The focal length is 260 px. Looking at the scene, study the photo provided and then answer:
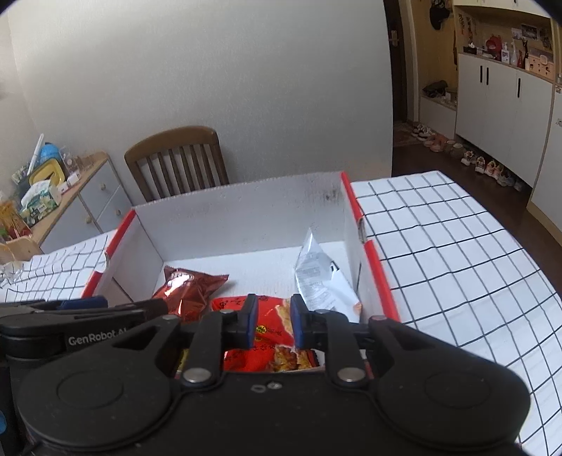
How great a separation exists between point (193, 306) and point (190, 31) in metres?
0.942

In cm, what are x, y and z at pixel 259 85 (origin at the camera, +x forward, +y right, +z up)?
(86.1, -6.2, 57.8)

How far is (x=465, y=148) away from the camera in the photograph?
1.744 metres

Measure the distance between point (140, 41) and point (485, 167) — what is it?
2.385 metres

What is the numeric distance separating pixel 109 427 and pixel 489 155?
2449 millimetres

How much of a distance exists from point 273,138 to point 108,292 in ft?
3.020

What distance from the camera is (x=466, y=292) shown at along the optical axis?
0.790 feet

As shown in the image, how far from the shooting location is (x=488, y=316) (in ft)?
0.690

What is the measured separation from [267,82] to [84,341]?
0.996 meters

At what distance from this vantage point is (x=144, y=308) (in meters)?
0.157

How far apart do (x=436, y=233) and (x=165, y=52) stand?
3.298 ft

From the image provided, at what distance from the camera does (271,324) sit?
208mm

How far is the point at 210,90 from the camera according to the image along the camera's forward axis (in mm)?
847

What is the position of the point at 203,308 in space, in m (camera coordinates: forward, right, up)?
(0.274, -0.080, -0.076)

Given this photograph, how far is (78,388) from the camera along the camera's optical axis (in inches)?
1.58

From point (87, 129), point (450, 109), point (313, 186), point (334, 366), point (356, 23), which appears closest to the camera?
point (334, 366)

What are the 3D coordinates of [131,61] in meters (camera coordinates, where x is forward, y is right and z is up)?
(0.702, -0.546, 0.671)

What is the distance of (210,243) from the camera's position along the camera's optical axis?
1.127 feet

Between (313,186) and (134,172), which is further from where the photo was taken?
(134,172)

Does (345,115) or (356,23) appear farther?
(345,115)

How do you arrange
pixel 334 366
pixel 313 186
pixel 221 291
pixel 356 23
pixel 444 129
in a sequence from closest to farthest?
pixel 334 366
pixel 313 186
pixel 221 291
pixel 356 23
pixel 444 129

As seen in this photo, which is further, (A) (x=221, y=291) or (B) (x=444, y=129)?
(B) (x=444, y=129)

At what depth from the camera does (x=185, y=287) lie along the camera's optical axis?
26.1 cm
